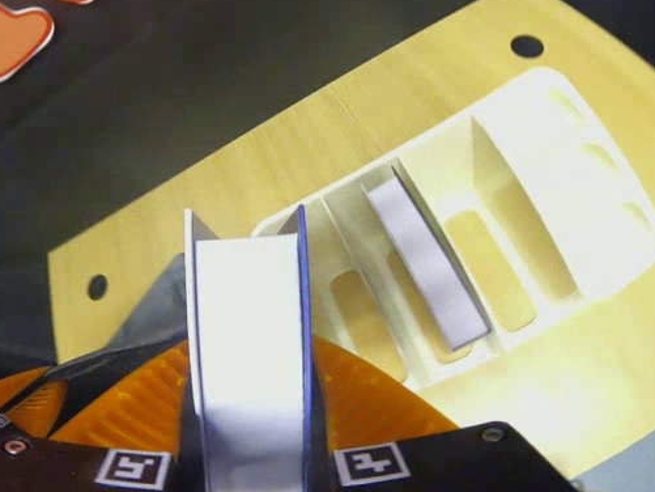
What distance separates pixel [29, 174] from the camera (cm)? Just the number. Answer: 50.3
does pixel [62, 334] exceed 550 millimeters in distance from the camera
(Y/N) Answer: Y
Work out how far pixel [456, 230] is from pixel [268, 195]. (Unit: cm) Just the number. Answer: 29.0
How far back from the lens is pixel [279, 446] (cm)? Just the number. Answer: 11.9
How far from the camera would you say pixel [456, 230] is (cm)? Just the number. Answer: 50.5
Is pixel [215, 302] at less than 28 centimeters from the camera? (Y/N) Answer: Y
